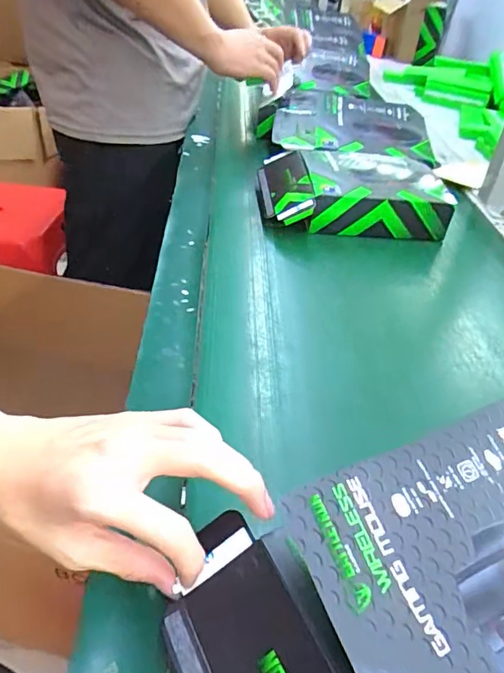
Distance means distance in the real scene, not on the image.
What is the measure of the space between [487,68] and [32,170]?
1487mm

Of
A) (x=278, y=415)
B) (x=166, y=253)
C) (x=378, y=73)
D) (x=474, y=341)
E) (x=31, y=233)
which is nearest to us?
(x=278, y=415)

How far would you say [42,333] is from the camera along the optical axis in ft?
3.10

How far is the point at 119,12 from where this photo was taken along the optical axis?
0.75 meters

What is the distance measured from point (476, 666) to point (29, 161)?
1.96 metres

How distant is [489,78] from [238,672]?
1.30 meters

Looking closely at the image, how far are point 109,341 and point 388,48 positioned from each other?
1307 mm

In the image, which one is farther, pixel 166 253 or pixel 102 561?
pixel 166 253

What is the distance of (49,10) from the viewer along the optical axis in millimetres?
773

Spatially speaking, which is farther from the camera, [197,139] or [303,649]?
[197,139]

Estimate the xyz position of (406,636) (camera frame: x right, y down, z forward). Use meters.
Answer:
(0.066, 0.128, 0.213)

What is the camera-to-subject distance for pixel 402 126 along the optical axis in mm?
788

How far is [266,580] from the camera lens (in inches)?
9.98

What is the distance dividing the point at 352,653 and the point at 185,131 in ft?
2.79

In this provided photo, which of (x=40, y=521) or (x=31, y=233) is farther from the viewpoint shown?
(x=31, y=233)

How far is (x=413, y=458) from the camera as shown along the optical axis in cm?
25.9

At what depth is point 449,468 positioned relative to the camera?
261 mm

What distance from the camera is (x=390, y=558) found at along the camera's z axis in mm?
229

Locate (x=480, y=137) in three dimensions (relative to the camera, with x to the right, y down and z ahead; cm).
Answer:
(44.4, -38.7, 97.1)

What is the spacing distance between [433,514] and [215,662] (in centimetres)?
12.9

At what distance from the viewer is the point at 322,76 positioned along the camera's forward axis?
104.4 cm

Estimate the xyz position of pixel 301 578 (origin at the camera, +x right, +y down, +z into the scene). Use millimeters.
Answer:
(25, 121, 250)

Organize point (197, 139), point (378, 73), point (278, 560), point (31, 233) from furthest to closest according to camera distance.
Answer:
point (378, 73) → point (31, 233) → point (197, 139) → point (278, 560)
